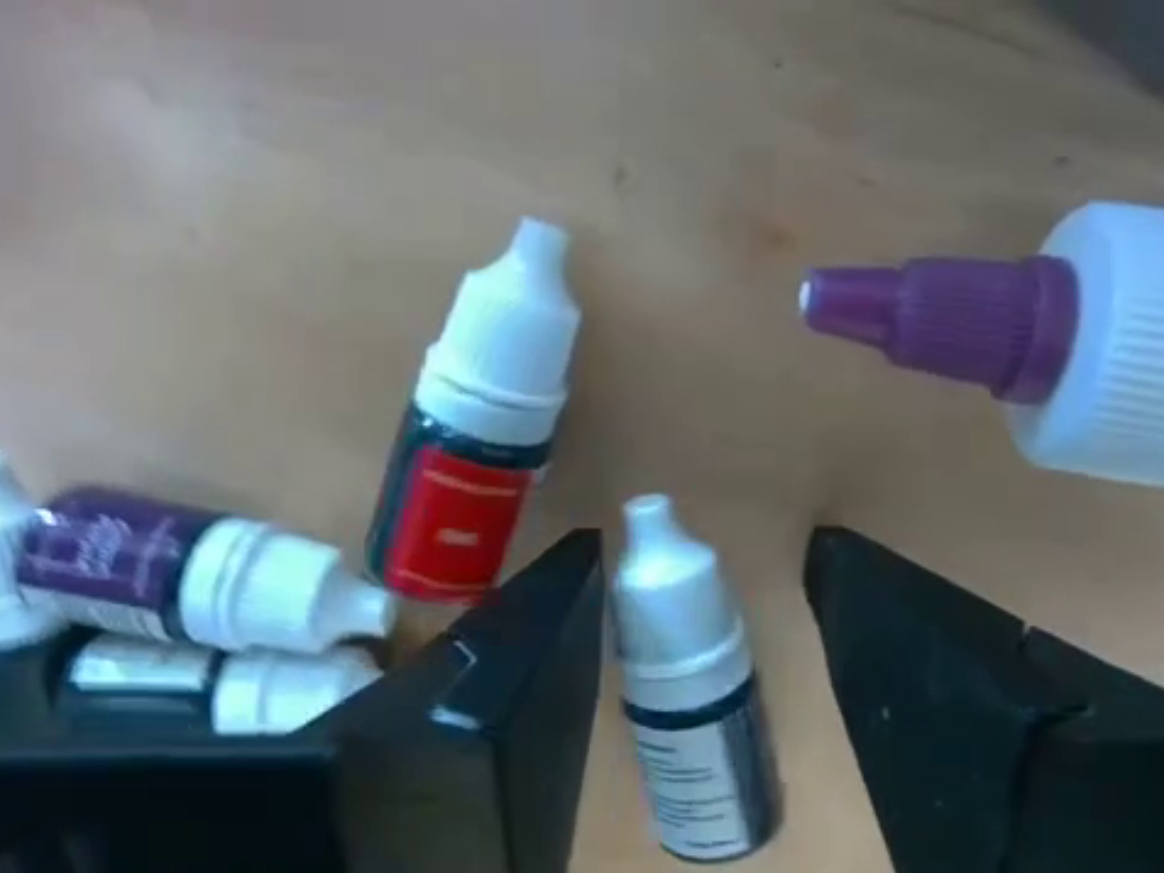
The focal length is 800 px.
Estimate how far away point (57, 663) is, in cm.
10.5
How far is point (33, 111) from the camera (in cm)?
10.1
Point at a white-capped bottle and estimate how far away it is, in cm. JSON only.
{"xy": [693, 700], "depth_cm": 9.5}
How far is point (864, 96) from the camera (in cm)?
9.0
